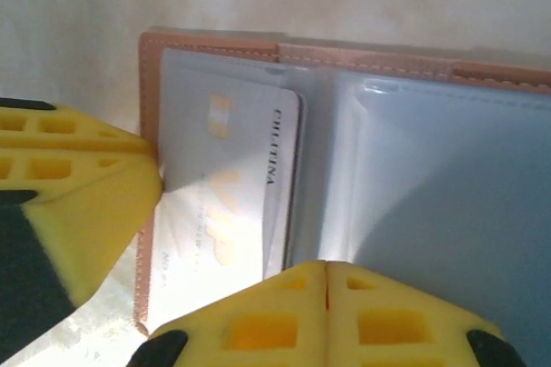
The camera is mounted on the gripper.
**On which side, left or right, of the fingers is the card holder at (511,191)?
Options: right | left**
right

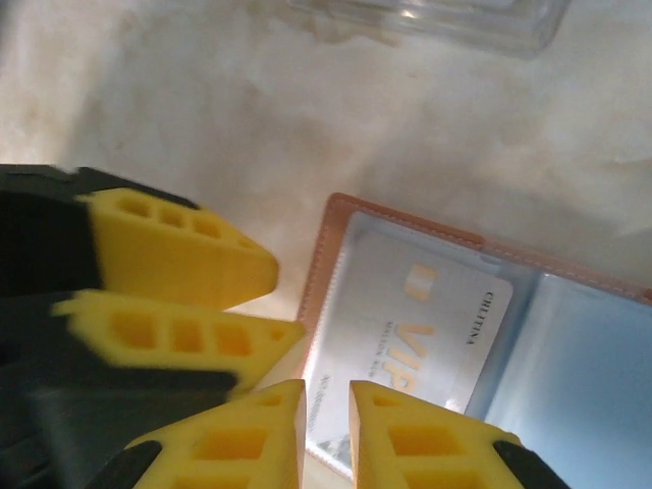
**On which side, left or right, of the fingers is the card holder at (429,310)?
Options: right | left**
right

